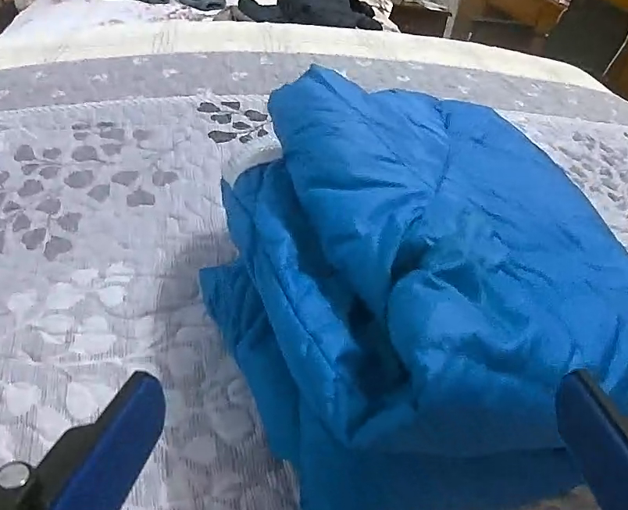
Tell me: pixel (480, 486) or pixel (165, 8), which is nearer the camera?
Of pixel (480, 486) and pixel (165, 8), the lower depth value goes to pixel (480, 486).
Tell me: pixel (311, 155) or pixel (217, 369), which is nearer the camera?
Of pixel (311, 155) and pixel (217, 369), the lower depth value goes to pixel (311, 155).
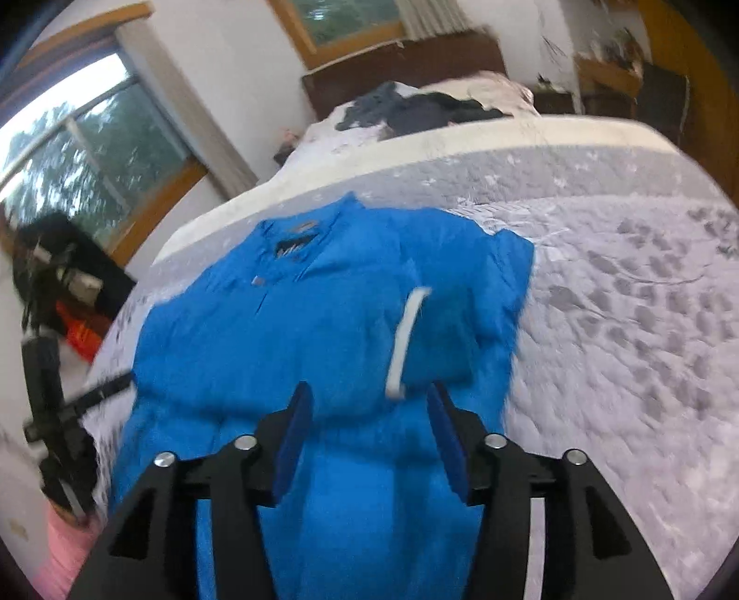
Tell me: pixel (351, 377) or pixel (497, 366), which is nearer the camera?
Of pixel (351, 377) and pixel (497, 366), the lower depth value goes to pixel (497, 366).
Tell me: pixel (291, 80) or pixel (483, 359), which is nearer the camera?
Of pixel (291, 80) and pixel (483, 359), the lower depth value goes to pixel (483, 359).
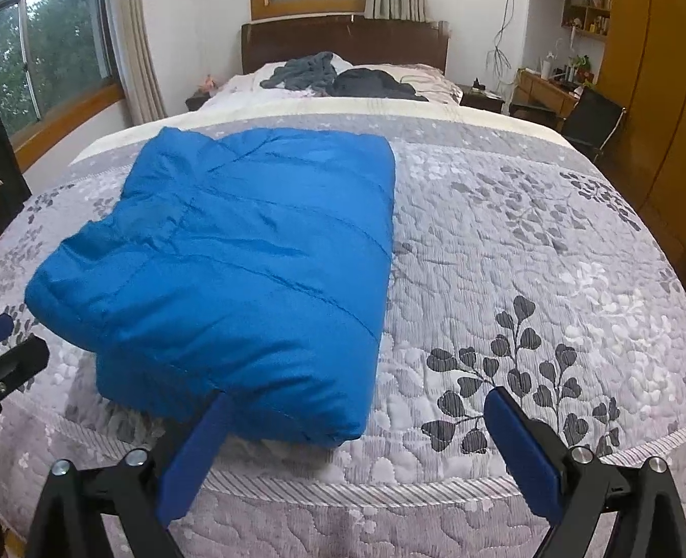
Tell me: pixel (401, 183) or pixel (310, 232), which is nearer the camera?
Of pixel (401, 183) and pixel (310, 232), the lower depth value goes to pixel (310, 232).
Tell me: pixel (275, 192) or pixel (458, 237), which is nearer the camera?
Of pixel (275, 192) and pixel (458, 237), the lower depth value goes to pixel (275, 192).
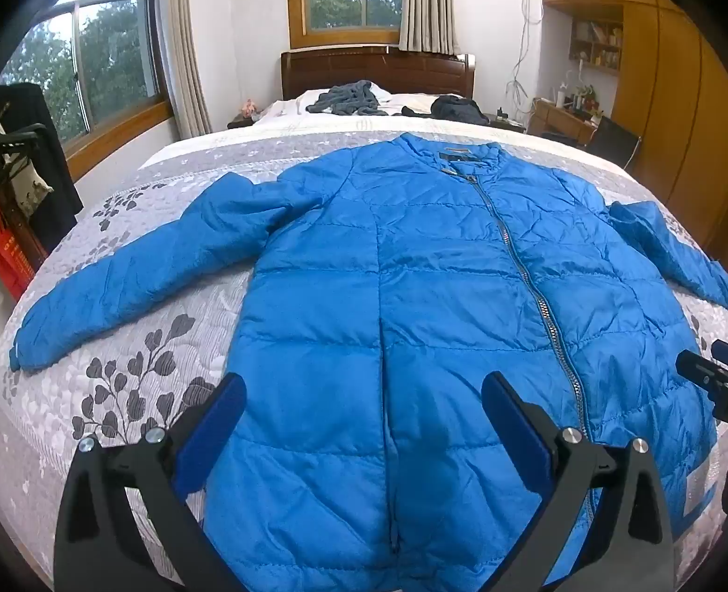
Tell me: pixel (127, 313) or pixel (347, 464), which is nearer the camera?
Of pixel (127, 313) and pixel (347, 464), the lower depth value goes to pixel (347, 464).
Tell me: pixel (503, 101) or pixel (464, 522), which is nearer the camera?
Of pixel (503, 101) and pixel (464, 522), the lower depth value goes to pixel (464, 522).
